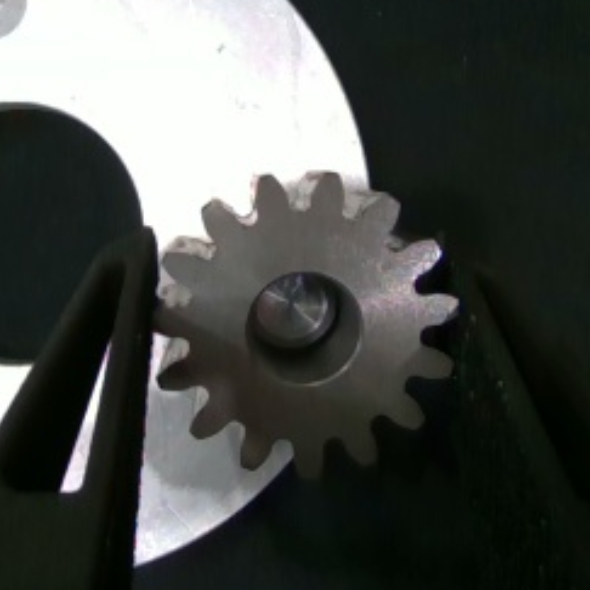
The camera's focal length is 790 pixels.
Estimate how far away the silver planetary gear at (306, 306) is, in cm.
11.6
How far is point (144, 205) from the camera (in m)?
0.146
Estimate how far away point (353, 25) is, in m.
0.153
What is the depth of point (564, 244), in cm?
15.4
